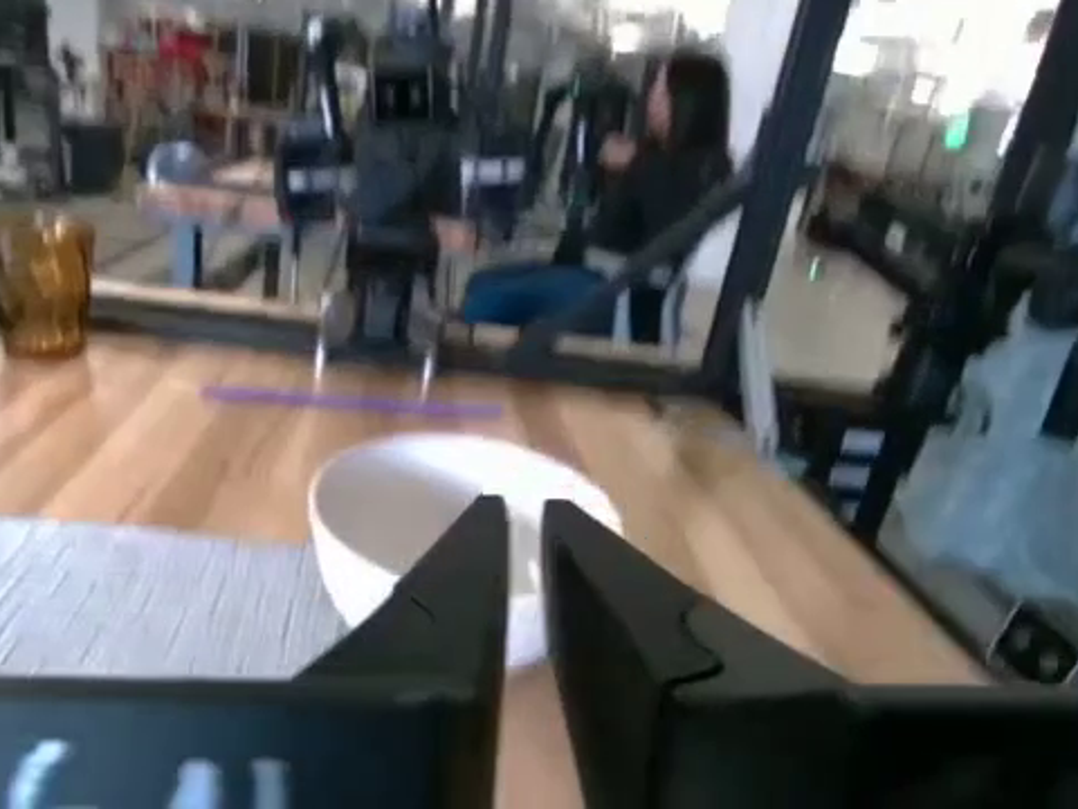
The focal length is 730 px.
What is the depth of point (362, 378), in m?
0.722
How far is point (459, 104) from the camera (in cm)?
54.0
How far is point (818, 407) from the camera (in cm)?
81.4
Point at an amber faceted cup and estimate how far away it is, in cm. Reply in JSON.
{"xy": [39, 246], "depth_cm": 61.8}
